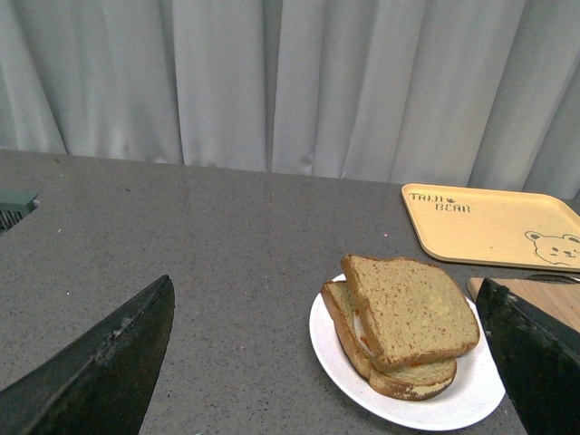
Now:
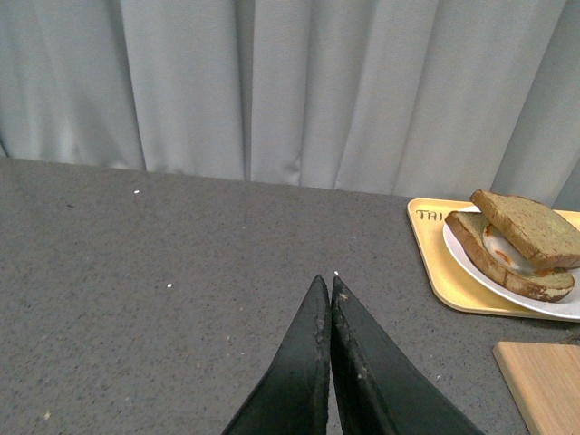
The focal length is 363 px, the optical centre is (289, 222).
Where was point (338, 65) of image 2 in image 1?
[344, 76]
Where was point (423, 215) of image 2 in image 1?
[415, 196]
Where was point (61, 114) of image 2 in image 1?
[116, 118]
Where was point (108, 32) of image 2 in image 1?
[161, 51]
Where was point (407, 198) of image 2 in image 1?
[401, 184]
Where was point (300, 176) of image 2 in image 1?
[313, 167]
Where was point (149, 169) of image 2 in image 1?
[186, 163]
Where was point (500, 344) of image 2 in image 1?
[472, 280]
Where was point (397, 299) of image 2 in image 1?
[394, 253]
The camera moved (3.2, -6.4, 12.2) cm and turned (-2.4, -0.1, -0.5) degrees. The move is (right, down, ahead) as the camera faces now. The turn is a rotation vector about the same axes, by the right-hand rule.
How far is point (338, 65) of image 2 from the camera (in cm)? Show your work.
Match in image 1: (344, 76)
Lens distortion: small
Corrected for the turn = (344, 76) rotated by (2.4, 0.1, 0.5) degrees = (347, 58)
Parallax in x = 347 - 338 = 9 px, too small to triangulate
Depth by eye ≈ 50.3 cm
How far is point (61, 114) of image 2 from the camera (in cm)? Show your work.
Match in image 1: (116, 118)
Lens distortion: small
Corrected for the turn = (116, 118) rotated by (2.4, 0.1, 0.5) degrees = (116, 100)
Parallax in x = 116 - 61 = 55 px
Pixels from centre = 116 - 289 = -173 px
Depth = (focal length · move right - pixels from centre · move ahead) / parallax = (363 · 3.2 - (-173) · 12.2) / 55 = (1161.6 - (-2110.6)) / 55 = 3272.2 / 55 = 59.5 cm
